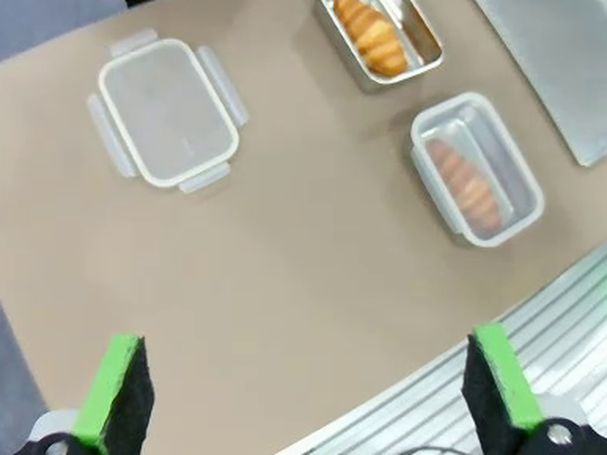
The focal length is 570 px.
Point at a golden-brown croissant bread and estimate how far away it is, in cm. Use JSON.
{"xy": [368, 29], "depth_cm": 74.7}
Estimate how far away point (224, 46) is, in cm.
74.6
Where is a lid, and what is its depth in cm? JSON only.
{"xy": [173, 123], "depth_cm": 69.8}
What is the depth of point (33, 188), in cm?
64.3
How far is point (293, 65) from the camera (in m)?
0.759
